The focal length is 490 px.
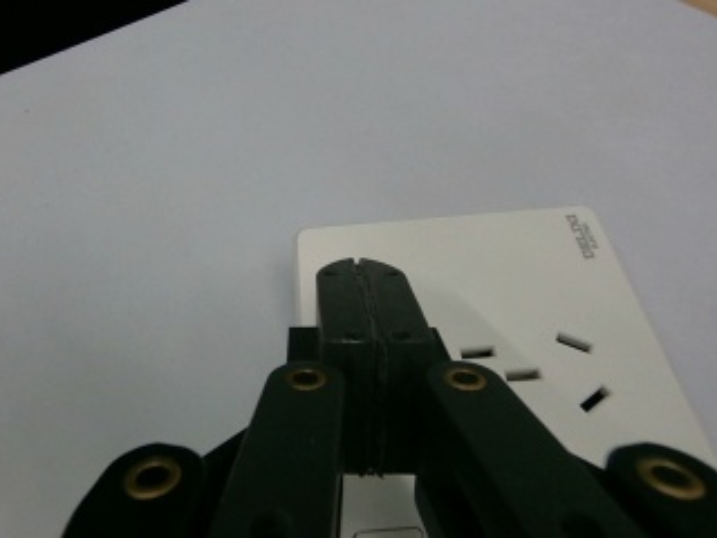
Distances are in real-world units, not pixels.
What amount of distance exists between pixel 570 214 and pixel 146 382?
0.431 feet

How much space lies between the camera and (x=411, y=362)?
0.08 metres

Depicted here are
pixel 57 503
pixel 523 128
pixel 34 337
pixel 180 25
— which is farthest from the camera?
pixel 180 25

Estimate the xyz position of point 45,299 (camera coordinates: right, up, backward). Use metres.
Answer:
(-0.104, -0.010, -0.153)

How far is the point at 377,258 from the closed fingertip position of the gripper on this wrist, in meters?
0.02

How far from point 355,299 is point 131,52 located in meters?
0.21

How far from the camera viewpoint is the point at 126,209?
0.17 metres

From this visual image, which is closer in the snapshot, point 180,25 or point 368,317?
point 368,317

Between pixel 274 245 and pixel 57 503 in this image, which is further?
pixel 274 245

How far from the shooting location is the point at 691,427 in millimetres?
111

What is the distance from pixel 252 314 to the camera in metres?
0.15

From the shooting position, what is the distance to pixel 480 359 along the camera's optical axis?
119 millimetres

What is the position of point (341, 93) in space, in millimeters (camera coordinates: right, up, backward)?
(-8, 76, -211)

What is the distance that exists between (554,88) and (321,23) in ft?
0.37

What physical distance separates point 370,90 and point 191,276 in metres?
0.11

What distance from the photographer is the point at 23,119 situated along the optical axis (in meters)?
0.20

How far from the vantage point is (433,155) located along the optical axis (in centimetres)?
19.0

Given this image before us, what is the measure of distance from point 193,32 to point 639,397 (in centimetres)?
24.0

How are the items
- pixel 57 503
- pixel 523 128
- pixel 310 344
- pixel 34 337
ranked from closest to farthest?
pixel 310 344 → pixel 57 503 → pixel 34 337 → pixel 523 128

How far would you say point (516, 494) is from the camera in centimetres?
4.9

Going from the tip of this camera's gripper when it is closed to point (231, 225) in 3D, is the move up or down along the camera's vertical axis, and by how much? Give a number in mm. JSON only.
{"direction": "up", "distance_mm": 22}

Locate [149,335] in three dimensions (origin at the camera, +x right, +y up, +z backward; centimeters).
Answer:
(-6.6, -2.1, -14.7)

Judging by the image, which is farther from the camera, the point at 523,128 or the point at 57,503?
the point at 523,128

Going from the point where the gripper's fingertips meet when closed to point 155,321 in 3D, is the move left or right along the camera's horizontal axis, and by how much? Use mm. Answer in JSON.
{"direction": "left", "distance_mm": 63}

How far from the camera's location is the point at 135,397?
0.14 m

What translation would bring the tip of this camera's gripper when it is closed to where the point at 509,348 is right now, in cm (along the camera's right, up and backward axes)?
(3.7, -1.3, -0.7)

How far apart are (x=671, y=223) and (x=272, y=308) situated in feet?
0.45
